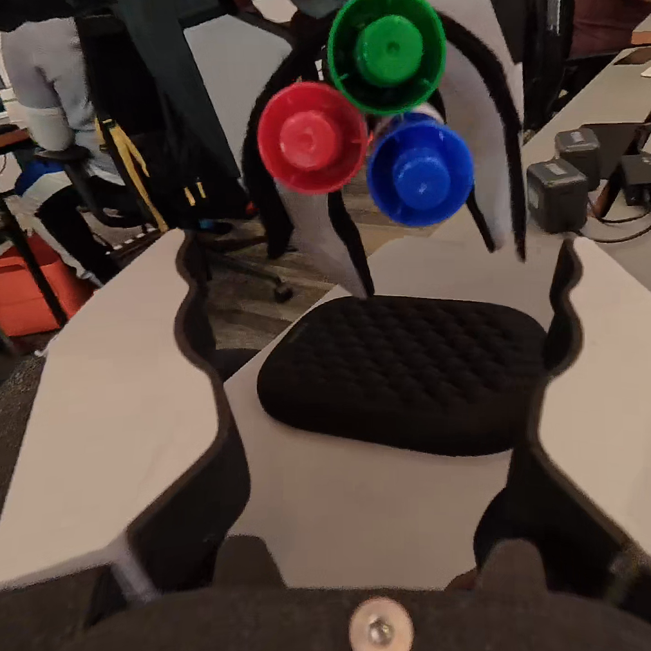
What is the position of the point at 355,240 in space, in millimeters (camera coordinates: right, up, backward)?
(11, 28, -165)

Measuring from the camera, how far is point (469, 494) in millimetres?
258

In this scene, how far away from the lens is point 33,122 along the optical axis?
147.5 centimetres

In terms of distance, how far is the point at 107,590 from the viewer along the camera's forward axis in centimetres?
6.4

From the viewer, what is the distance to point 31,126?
58.63 inches

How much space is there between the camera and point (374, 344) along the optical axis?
1.126ft

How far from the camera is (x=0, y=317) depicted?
2.08 metres

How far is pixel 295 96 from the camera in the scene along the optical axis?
0.08 m

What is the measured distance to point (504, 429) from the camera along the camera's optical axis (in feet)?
0.88

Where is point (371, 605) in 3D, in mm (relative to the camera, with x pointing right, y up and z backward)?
(5, -27, -54)

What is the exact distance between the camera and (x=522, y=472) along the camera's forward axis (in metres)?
0.07

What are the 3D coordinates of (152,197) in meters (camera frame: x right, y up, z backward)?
(-0.493, 0.387, -1.561)
